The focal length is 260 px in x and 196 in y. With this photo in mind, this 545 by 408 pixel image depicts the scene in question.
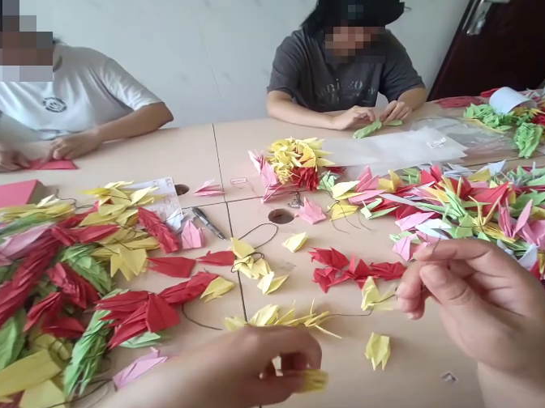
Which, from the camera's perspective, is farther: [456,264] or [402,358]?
[402,358]

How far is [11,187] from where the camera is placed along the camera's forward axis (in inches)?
26.88

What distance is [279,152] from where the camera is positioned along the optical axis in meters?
0.64

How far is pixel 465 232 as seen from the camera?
38.7cm

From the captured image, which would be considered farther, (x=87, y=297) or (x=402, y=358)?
(x=87, y=297)

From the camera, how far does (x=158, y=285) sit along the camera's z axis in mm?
410

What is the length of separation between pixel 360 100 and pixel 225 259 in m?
0.96

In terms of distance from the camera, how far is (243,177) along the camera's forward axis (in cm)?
63.9

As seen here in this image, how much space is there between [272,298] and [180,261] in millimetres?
175

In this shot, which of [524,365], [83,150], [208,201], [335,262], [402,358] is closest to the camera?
[524,365]

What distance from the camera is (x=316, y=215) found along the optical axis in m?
0.49

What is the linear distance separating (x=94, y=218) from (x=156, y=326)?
31.1 cm

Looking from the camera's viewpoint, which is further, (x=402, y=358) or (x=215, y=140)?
(x=215, y=140)

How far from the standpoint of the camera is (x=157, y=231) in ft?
1.56

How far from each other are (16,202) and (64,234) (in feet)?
0.97

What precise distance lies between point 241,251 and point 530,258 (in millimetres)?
431

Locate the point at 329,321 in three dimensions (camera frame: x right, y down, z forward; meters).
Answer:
(0.080, 0.219, 0.333)

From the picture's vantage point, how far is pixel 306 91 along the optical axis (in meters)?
0.98

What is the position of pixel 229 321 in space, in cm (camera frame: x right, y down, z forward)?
(-5.7, 20.7, 33.0)

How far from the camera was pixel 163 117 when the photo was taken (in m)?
0.90

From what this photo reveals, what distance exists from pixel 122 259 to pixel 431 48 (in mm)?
2579

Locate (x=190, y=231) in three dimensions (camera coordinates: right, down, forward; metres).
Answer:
(-0.145, 0.067, 0.474)

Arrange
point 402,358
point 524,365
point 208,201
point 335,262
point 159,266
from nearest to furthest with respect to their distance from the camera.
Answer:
point 524,365 < point 402,358 < point 335,262 < point 159,266 < point 208,201
